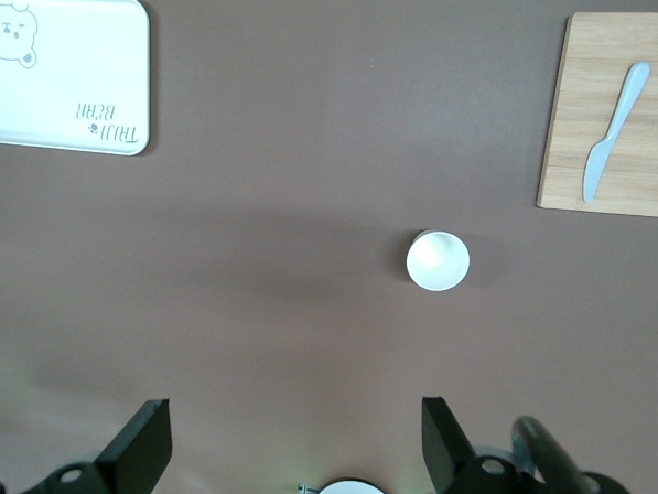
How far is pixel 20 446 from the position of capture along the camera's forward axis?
817mm

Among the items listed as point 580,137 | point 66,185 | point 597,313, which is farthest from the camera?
point 66,185

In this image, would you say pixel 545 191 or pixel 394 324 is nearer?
pixel 545 191

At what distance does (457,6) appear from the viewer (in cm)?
54.7

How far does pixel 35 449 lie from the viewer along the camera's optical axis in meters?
0.813

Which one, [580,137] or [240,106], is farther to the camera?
[240,106]

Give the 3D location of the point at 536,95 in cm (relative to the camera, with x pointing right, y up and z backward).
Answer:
(26.9, 19.7, -55.5)

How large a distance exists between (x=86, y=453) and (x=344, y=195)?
696 millimetres

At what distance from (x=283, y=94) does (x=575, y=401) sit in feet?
2.037

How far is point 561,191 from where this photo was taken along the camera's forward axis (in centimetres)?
56.1

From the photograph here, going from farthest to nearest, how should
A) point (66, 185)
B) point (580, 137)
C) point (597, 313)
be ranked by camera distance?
point (66, 185), point (597, 313), point (580, 137)

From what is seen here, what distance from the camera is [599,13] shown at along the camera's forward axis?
0.519m

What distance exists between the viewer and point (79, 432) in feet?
2.586

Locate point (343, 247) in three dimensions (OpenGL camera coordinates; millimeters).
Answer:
(21, -1, -637)

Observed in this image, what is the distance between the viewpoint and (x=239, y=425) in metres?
0.730

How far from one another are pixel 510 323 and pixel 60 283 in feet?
2.424

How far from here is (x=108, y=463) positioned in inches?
4.41

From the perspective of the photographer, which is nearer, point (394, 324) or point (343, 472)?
point (394, 324)

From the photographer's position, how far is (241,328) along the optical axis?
0.690 meters

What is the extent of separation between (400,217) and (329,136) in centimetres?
15.5

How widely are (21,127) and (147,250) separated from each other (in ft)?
0.919

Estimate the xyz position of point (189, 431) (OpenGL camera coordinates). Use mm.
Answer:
(-249, -329, -749)

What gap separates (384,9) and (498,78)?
0.176 metres
